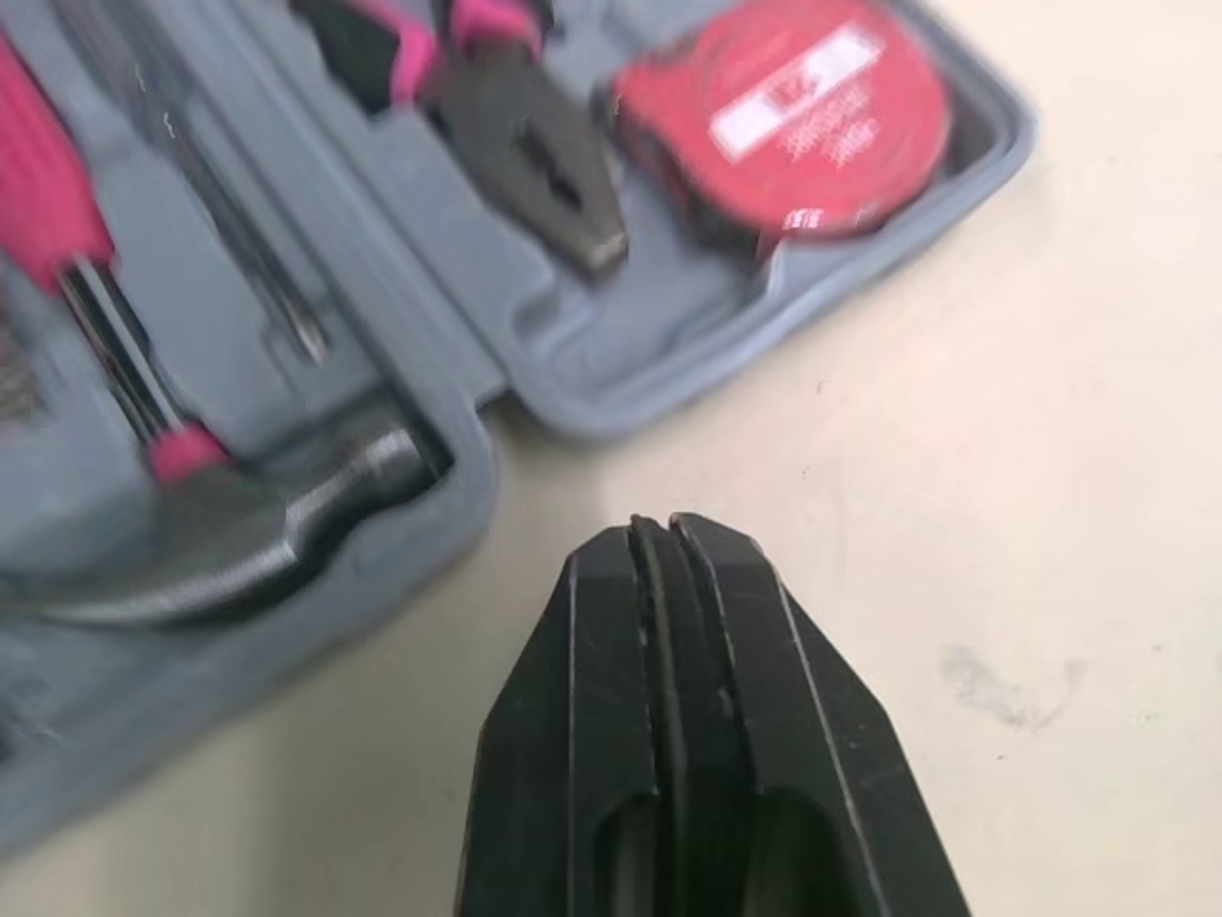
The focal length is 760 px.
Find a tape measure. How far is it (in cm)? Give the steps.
Location: (795, 119)
Edge pixels: (670, 190), (924, 53)
Span in pixels = √((924 − 670)² + (190 − 53)²) = 289 px
True span ≈ 5.5 cm
Depth = focal length × true span / span in pixels = 760 × 5.5 / 289 = 14.5 cm
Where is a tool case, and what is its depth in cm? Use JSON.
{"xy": [451, 316], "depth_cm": 13.2}
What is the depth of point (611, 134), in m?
0.15
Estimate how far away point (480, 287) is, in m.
0.14
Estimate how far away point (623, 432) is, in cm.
13.2
